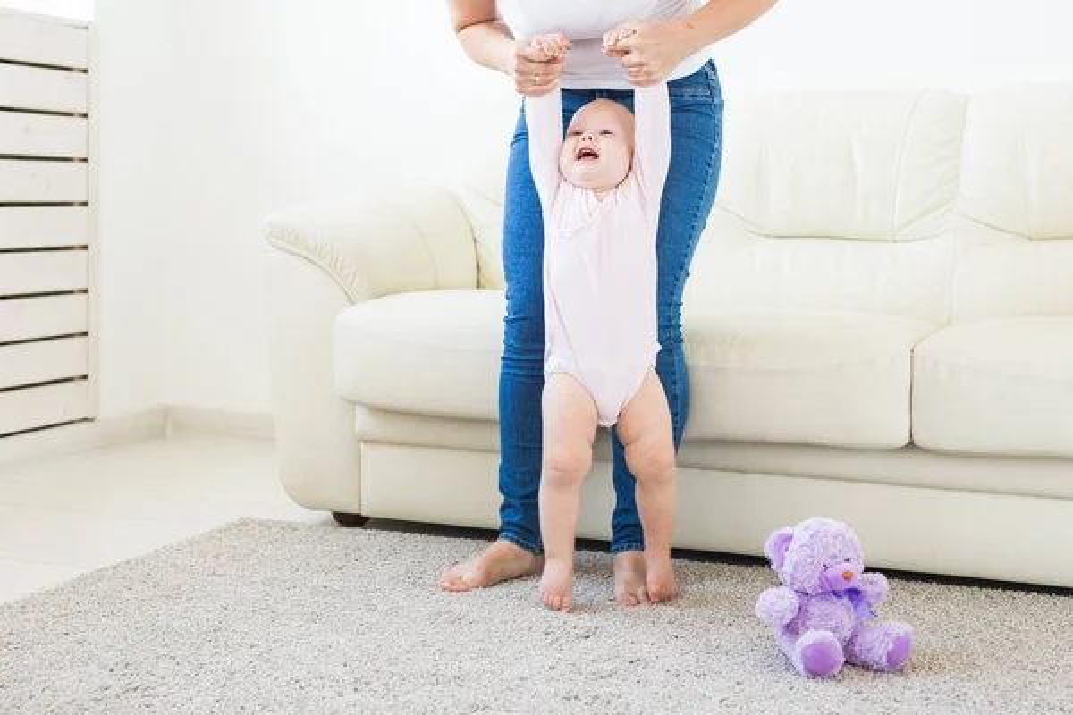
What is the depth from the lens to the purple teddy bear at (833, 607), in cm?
164.1
